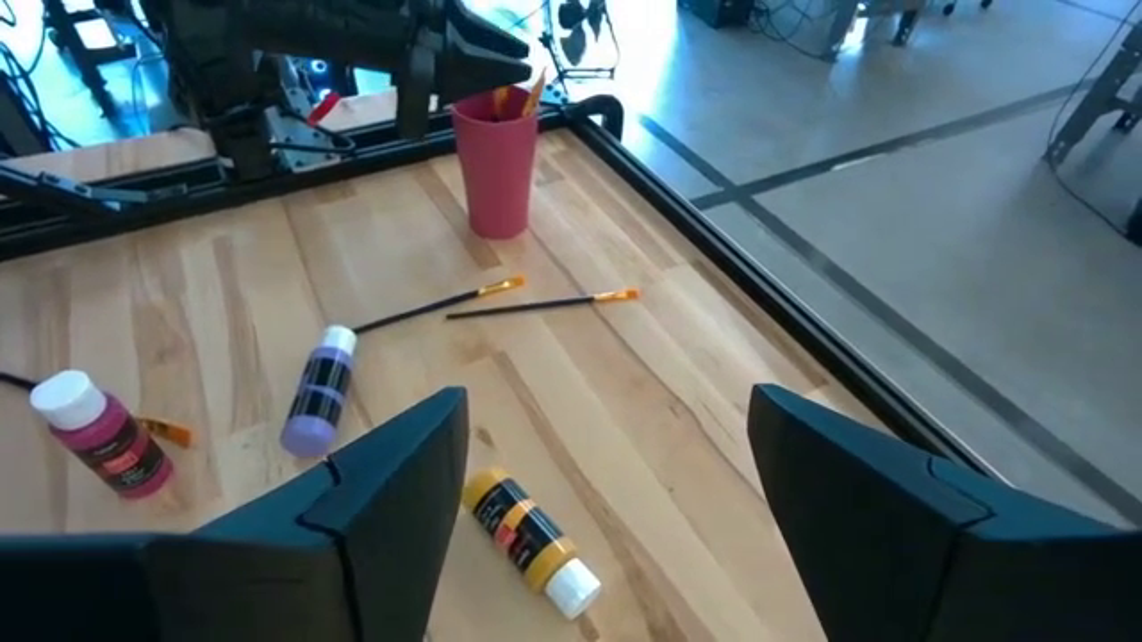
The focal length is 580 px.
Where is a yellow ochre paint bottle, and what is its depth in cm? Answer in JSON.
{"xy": [529, 537], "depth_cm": 34.0}
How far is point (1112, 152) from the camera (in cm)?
244.3
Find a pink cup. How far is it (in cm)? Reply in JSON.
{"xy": [493, 143], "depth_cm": 49.5}
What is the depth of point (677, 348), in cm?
48.9
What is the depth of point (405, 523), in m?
0.075
